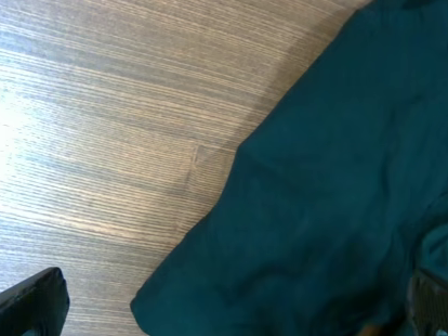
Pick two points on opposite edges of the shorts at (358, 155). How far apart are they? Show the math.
Physical span: about 33.5 cm
Edges: (358, 11), (358, 332)
Apparent span = 332 - 11 = 321 px
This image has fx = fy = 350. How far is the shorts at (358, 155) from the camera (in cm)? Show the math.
Depth = focal length * physical span / apparent span = 350 * 33.5 / 321 = 36.5 cm
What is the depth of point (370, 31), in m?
0.371
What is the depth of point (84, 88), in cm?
30.2
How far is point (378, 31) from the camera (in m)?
0.373
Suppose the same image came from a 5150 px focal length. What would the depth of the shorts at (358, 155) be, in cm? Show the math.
Depth = focal length * physical span / apparent span = 5150 * 33.5 / 321 = 537.5 cm
